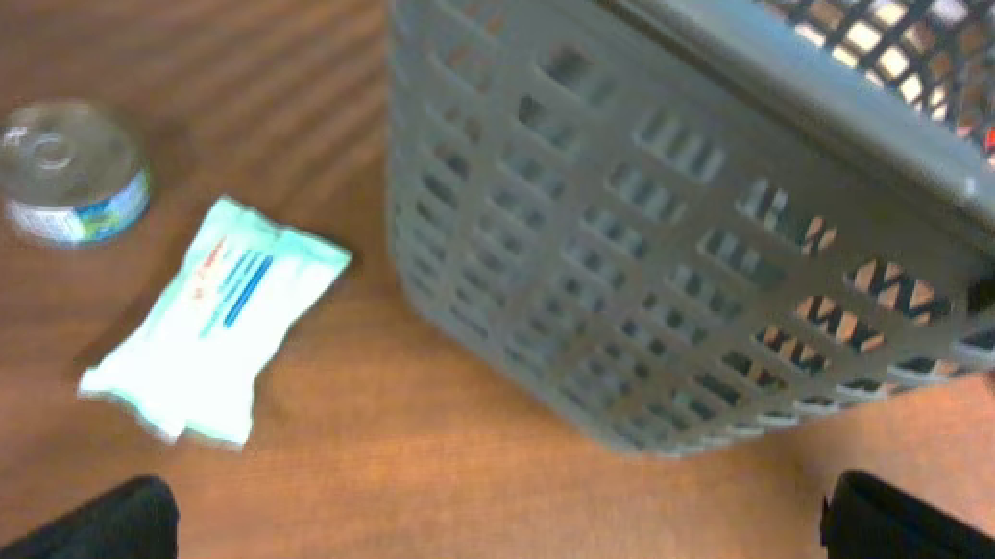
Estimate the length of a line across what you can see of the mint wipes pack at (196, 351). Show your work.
Physical size ~ 12.8 cm
Opposite edges: (153, 427), (271, 222)
Apparent size = sqrt((271 - 153)**2 + (427 - 222)**2) = 237 px
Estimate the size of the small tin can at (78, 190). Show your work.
Physical size ~ 8.3 cm
Opposite edges: (25, 108), (109, 237)
Apparent size = sqrt((109 - 25)**2 + (237 - 108)**2) = 154 px
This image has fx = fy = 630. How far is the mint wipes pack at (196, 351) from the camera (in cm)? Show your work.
Depth = focal length * physical size / apparent size = 630 * 12.8 / 237 = 34.0 cm
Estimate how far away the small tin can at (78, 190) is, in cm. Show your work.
Depth = focal length * physical size / apparent size = 630 * 8.3 / 154 = 34.0 cm
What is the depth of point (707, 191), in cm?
17.1
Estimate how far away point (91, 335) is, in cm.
32.5
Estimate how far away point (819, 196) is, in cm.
15.0
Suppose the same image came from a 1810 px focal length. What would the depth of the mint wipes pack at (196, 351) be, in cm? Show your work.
Depth = focal length * physical size / apparent size = 1810 * 12.8 / 237 = 97.8 cm
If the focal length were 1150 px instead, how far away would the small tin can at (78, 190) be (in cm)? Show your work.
Depth = focal length * physical size / apparent size = 1150 * 8.3 / 154 = 62.0 cm
